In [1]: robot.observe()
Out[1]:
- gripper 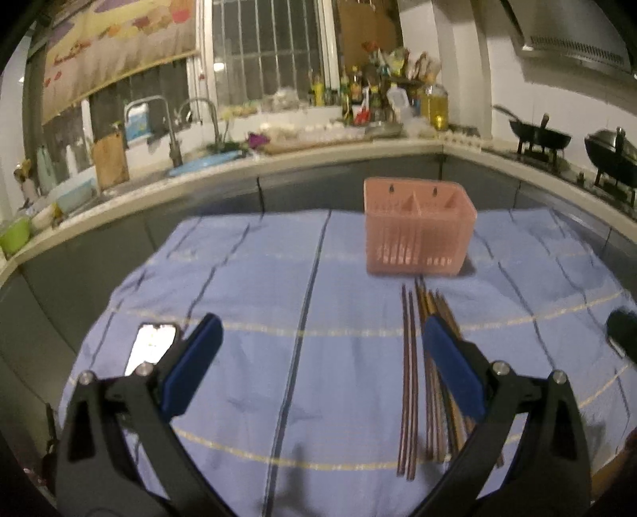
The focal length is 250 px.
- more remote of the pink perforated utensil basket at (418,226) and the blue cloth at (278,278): blue cloth
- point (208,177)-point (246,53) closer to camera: point (208,177)
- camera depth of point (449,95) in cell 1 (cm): 103
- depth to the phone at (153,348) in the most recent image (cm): 25
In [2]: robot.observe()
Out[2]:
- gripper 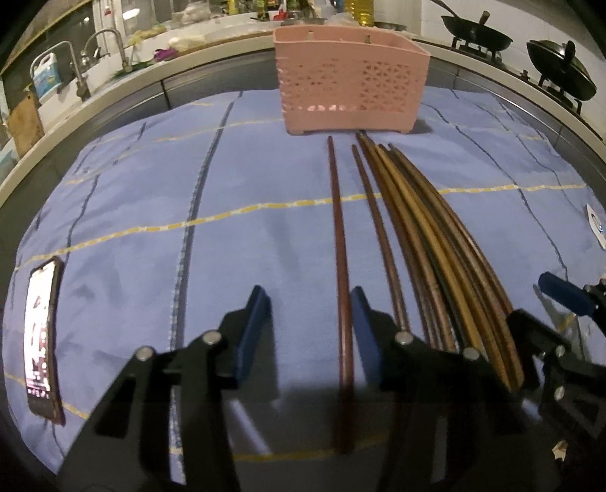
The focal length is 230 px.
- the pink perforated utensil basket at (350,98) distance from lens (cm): 21
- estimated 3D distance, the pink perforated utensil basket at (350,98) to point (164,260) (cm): 22
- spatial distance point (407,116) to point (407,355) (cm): 25
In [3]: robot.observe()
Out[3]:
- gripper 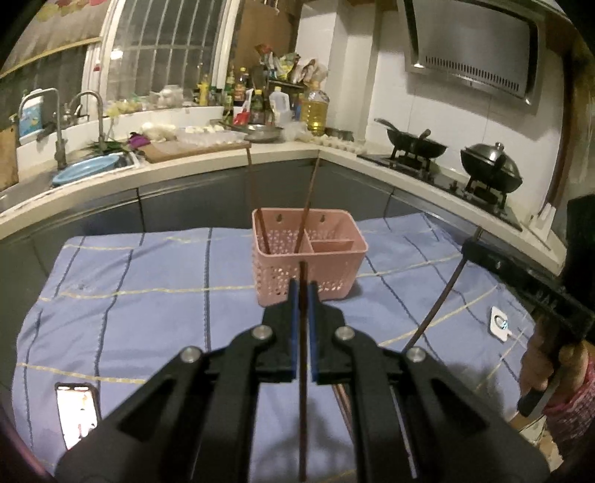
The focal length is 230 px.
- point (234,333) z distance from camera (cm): 28
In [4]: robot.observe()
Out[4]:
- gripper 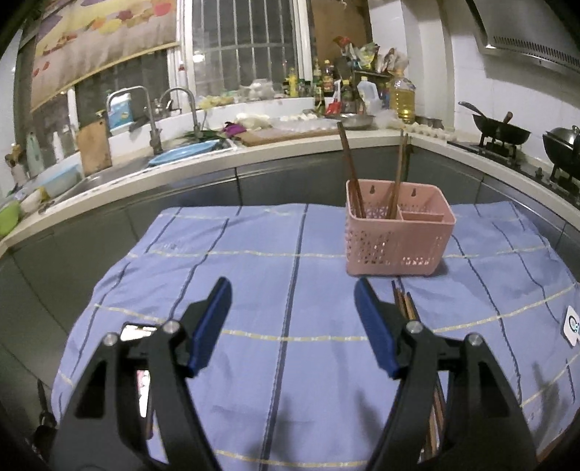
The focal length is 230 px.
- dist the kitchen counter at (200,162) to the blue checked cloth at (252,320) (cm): 50
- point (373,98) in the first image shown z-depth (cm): 106
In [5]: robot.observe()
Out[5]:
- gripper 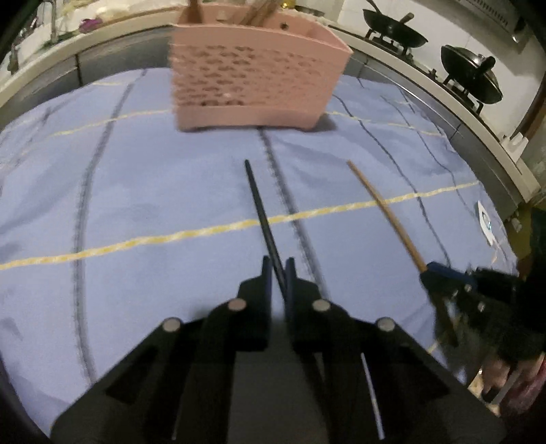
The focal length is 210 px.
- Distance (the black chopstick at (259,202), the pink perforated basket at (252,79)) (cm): 11
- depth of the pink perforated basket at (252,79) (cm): 15
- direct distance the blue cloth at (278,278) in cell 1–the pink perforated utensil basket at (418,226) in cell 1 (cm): 22
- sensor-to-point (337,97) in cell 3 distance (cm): 122
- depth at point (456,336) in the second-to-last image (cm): 22
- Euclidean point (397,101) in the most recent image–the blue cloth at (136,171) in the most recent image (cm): 56
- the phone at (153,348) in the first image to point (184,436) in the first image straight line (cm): 13
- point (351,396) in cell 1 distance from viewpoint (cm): 21
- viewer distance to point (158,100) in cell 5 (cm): 20
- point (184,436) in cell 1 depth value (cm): 17
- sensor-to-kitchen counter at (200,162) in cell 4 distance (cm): 60
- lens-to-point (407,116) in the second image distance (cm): 22
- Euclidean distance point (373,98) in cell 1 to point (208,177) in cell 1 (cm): 92
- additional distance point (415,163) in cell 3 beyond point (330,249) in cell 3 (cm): 59
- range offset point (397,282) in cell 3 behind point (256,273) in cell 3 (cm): 12
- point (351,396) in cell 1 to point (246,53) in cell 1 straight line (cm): 158
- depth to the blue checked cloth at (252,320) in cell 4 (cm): 28
